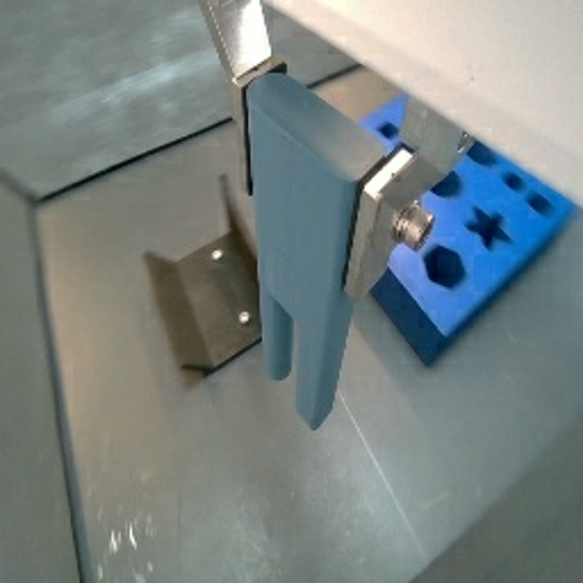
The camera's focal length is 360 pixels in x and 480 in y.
Estimate depth: pixel <185, 37>. Answer: 52.1 cm
Is pixel <490, 283> more than 50 cm from where the picture was taken? Answer: no
Need depth of pixel <452, 37> from the camera. Answer: 6.5 cm
Estimate how far pixel <477, 212> lies from pixel <301, 126> in the physical scene. Answer: 34.5 cm
Distance from pixel <185, 37> to pixel <490, 283>? Answer: 47.6 cm
Distance between pixel <417, 538> and pixel <452, 37> please Answer: 31.0 cm
If I'm looking through this camera, how far away is pixel <301, 126>? Answer: 11.6 cm
Which is closer to where the photo was taken from, pixel <417, 538> or pixel <477, 212>? Answer: pixel <417, 538>
